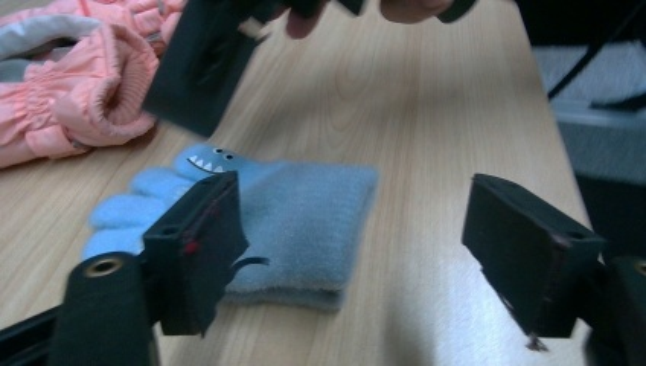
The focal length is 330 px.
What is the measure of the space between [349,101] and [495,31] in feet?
0.468

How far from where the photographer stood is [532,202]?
0.082 metres

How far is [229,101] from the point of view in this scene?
0.371ft

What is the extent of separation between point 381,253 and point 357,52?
174mm

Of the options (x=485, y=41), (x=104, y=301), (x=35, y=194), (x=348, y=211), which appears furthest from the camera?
(x=485, y=41)

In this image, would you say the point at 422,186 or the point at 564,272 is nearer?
the point at 564,272

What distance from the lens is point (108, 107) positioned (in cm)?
19.0

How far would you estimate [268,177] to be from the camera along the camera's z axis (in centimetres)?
16.6

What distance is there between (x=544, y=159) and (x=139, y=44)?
0.890ft

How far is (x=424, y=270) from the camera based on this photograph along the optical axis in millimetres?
144

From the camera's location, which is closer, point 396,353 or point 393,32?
point 396,353

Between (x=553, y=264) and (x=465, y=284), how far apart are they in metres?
0.076

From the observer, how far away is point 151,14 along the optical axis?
0.798 ft

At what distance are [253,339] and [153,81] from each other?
0.102m

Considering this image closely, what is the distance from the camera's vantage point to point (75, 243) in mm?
169

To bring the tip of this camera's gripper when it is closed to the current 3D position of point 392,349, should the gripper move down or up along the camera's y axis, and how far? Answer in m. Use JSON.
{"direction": "down", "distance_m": 0.056}

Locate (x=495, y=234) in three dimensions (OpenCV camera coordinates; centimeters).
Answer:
(4.6, 1.3, 8.7)

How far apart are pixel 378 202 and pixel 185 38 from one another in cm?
11.1

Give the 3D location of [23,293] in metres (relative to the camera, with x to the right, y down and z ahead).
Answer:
(-0.141, 0.052, 0.154)

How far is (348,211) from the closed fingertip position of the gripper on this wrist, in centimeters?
3.7

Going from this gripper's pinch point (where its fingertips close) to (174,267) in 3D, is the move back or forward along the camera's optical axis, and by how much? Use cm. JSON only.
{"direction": "back", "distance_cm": 4.6}

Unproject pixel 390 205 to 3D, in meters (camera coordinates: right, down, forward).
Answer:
(0.034, 0.011, 0.167)

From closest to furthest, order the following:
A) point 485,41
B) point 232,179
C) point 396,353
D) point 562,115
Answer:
1. point 232,179
2. point 396,353
3. point 485,41
4. point 562,115

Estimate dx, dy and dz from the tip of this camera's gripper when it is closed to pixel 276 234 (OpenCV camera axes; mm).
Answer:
(-30, 15, 32)

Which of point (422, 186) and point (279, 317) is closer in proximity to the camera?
point (279, 317)

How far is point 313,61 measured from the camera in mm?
258

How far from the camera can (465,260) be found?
145 mm
